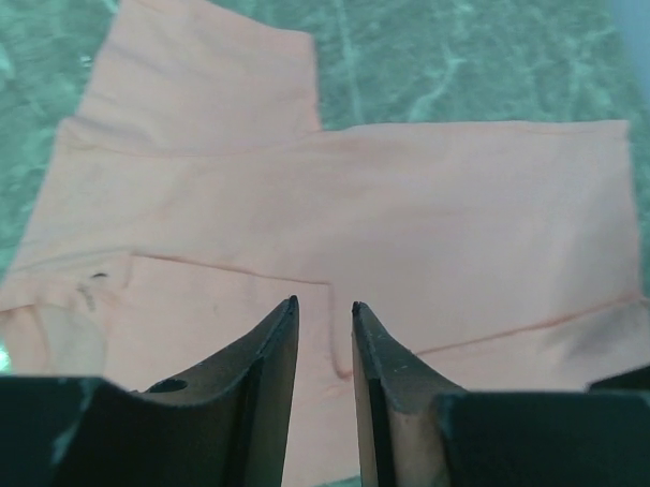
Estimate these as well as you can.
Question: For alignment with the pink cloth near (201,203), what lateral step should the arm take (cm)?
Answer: left: 12.4 cm

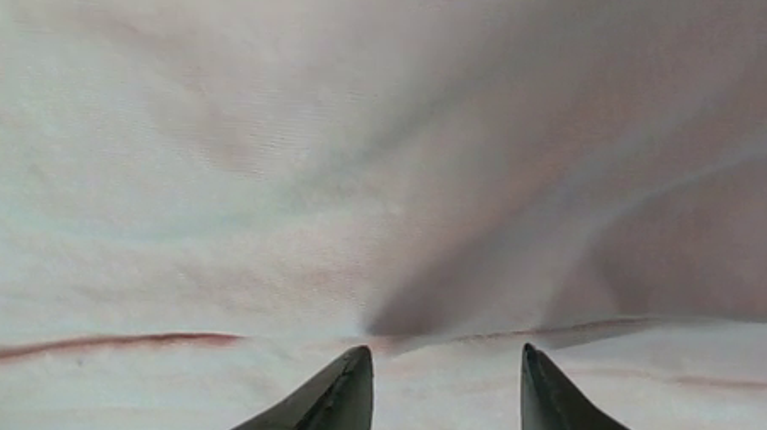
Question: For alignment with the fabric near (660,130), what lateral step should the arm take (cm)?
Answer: right: 3.9 cm

